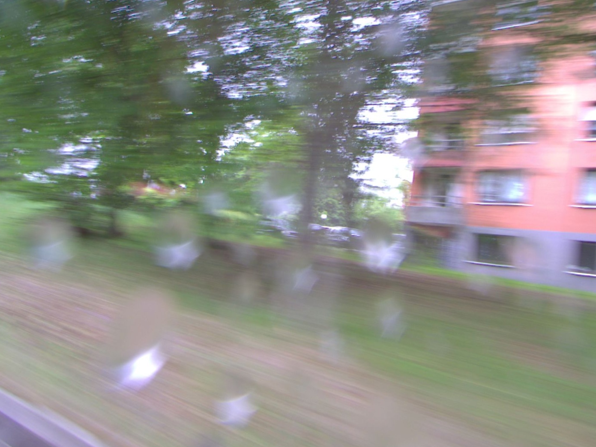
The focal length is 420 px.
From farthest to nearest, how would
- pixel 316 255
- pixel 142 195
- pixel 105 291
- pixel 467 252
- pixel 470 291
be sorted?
1. pixel 142 195
2. pixel 467 252
3. pixel 470 291
4. pixel 105 291
5. pixel 316 255

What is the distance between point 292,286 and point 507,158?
16.7 feet

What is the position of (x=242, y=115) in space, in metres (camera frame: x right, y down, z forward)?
(-0.57, -1.06, 4.41)

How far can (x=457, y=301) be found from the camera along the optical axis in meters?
6.25

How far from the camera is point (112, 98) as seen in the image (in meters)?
5.65

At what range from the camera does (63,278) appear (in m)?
6.09

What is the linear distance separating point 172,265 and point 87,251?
225 centimetres

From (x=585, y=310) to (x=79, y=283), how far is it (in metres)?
7.31

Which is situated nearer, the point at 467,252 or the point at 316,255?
the point at 316,255

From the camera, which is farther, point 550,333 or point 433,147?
point 433,147

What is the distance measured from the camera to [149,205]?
21.7 metres

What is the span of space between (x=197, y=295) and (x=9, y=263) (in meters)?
3.72

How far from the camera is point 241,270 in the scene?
7.57 metres

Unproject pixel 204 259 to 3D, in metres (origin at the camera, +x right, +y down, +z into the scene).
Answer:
(-1.87, 0.69, 8.46)

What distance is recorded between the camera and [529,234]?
712 inches

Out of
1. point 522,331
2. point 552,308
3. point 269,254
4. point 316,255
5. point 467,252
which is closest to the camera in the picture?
point 316,255

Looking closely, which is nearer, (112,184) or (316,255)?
(316,255)

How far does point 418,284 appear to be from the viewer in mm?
7491

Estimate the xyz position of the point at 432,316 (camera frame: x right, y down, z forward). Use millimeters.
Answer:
(1700, 1138, 5288)

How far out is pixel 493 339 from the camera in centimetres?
455

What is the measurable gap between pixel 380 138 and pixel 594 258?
647 inches

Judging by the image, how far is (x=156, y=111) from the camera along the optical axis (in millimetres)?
5909

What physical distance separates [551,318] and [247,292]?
4.04m
